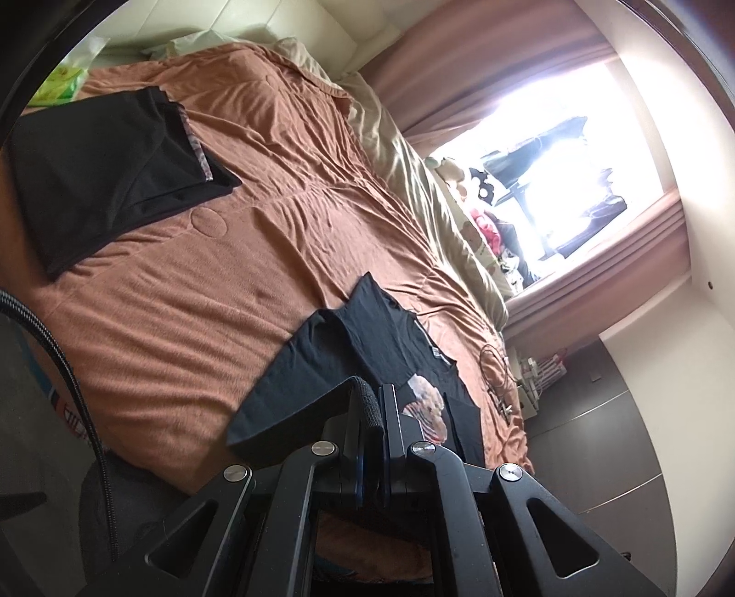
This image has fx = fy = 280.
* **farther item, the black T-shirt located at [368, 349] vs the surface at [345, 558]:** the black T-shirt located at [368, 349]
